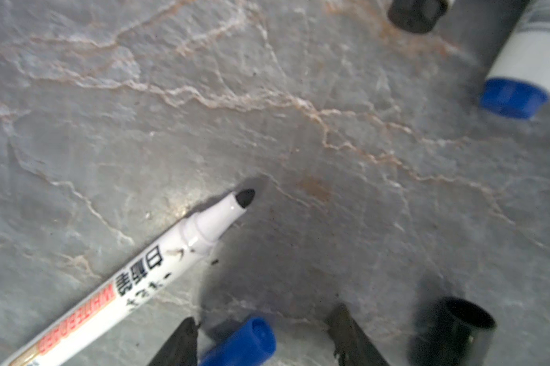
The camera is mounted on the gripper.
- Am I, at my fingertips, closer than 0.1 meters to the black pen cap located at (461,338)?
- Yes
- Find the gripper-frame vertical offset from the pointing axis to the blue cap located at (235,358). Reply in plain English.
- The gripper's vertical error to the blue cap located at (235,358), expressed in its own frame, is 0.004 meters down.
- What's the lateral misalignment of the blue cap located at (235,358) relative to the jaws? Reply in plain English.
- To line the gripper up with the blue cap located at (235,358), it needs to move 0.010 meters to the left.
